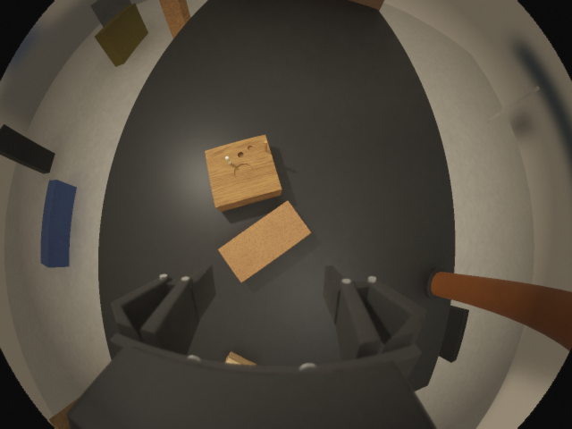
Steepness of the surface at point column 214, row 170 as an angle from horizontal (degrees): 0
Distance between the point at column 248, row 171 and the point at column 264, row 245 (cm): 14.6
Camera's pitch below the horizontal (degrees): 80
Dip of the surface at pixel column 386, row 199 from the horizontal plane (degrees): 0
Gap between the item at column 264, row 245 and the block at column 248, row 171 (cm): 2.2
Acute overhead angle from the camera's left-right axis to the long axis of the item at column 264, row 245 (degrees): 36
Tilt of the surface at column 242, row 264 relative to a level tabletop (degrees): 0
